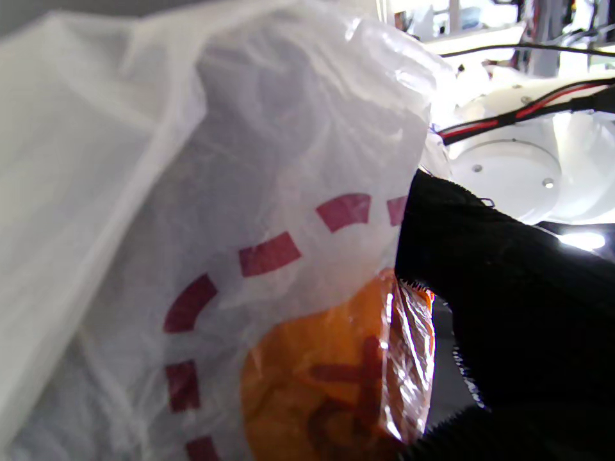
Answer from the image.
Find out if the spot at (475,136) is farther than 10 centimetres from the camera
(yes/no)
Yes
Compute the depth of the spot at (605,109) in camera coordinates.
22.1 centimetres
What's the z-distance of the spot at (606,145) from the camera?
23.7 centimetres
